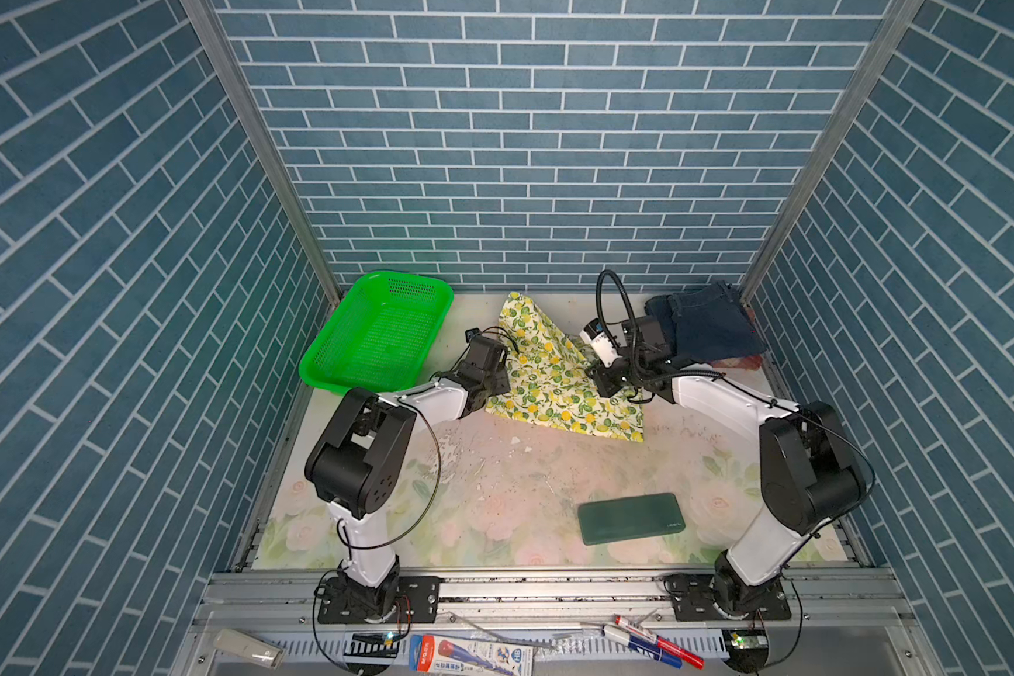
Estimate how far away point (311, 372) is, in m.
0.97
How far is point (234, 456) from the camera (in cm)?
83.8
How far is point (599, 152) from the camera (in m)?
0.96
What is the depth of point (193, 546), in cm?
73.2
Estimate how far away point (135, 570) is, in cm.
62.8
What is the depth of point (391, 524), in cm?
84.2
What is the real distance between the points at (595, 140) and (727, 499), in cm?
80.1
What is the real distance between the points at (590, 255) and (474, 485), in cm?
66.7
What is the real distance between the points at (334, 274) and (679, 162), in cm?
95.4
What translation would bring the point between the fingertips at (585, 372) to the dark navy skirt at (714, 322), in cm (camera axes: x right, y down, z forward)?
35.0, -11.2, 15.8
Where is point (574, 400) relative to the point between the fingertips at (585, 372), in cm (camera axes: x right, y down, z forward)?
-1.8, 7.1, 6.0
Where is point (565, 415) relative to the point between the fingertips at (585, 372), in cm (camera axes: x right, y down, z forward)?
-4.0, 10.1, 4.4
